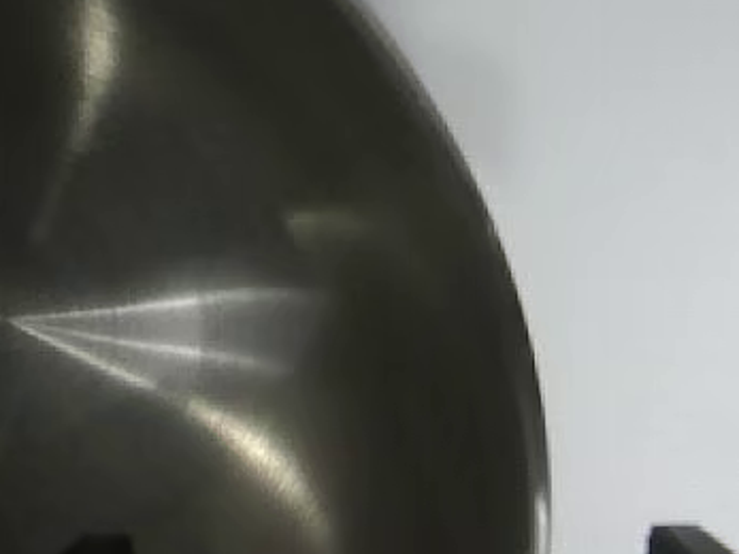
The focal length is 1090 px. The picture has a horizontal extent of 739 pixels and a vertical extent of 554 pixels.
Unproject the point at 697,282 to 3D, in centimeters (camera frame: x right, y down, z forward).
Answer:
(6.7, 0.1, 22.4)

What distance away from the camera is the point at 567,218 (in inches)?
8.74

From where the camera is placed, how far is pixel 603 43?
0.712ft

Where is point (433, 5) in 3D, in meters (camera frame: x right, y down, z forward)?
(0.012, -0.053, 0.217)

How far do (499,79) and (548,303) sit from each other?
46 millimetres

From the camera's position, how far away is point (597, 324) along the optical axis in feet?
0.739

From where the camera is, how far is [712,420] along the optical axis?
0.228m

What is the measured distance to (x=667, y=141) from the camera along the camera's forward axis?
0.220 metres

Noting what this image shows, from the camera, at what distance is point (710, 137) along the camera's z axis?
8.64 inches

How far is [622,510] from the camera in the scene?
0.761 ft

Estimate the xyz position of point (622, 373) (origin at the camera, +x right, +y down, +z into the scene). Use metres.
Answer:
(0.053, 0.020, 0.227)

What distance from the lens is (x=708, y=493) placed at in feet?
0.759

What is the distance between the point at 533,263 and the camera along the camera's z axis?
0.733ft
